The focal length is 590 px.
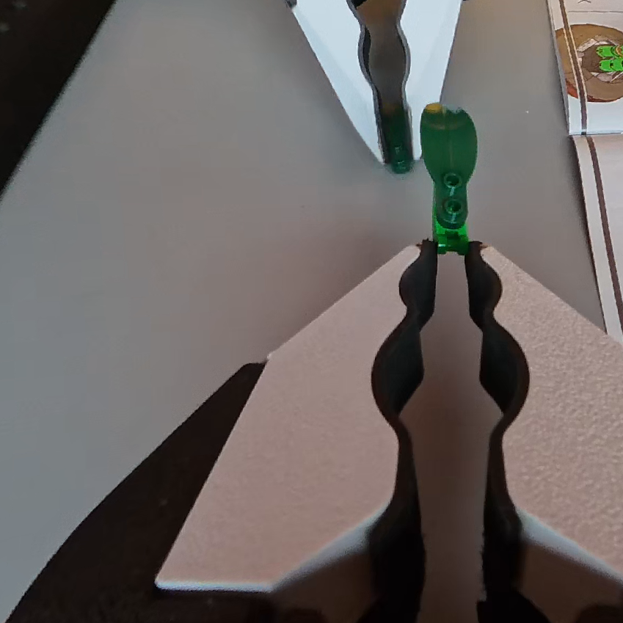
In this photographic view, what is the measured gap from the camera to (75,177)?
27.8 centimetres

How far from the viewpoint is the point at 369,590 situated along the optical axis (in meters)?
0.073

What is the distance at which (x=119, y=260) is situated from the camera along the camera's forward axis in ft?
0.801

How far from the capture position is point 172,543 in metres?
0.075

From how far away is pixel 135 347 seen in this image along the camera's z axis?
0.715ft
